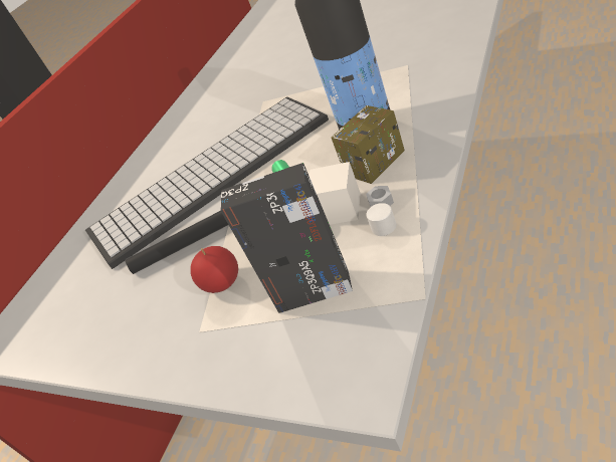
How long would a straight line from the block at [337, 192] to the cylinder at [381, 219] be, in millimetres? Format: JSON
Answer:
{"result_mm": 72}
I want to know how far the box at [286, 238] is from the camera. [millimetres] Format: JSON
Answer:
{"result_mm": 650}
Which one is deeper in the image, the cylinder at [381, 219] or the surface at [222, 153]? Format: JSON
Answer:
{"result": "surface at [222, 153]"}
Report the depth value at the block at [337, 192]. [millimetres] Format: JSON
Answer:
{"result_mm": 776}
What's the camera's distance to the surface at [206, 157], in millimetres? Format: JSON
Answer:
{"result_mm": 1037}
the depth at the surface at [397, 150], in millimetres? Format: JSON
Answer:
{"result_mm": 871}
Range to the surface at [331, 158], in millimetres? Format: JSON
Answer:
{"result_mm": 934}
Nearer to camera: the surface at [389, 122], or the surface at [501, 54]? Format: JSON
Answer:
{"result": "surface at [389, 122]"}
